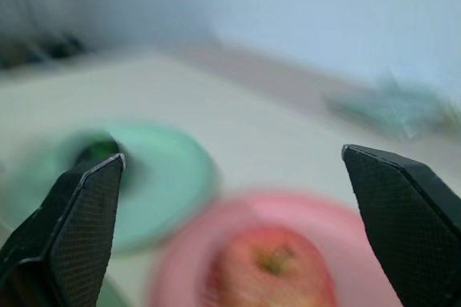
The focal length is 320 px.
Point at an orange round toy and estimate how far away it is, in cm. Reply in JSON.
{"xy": [270, 283], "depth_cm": 18.5}
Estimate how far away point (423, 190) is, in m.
0.067
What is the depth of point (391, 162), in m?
0.078
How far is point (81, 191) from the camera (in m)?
0.070
